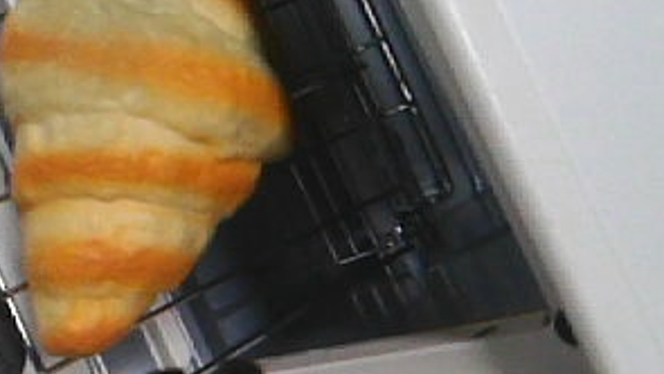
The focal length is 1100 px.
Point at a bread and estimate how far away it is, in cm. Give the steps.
Position in the image: (142, 98)
Edges: (3, 102), (263, 59)
Size in the image = √((263 − 3)² + (102 − 59)²) = 264 px
True size ≈ 6.6 cm
Distance = focal length × true size / size in the image = 1100 × 6.6 / 264 = 27.5 cm
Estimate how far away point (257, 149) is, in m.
0.28
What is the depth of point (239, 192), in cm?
29.0
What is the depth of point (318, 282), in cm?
38.8
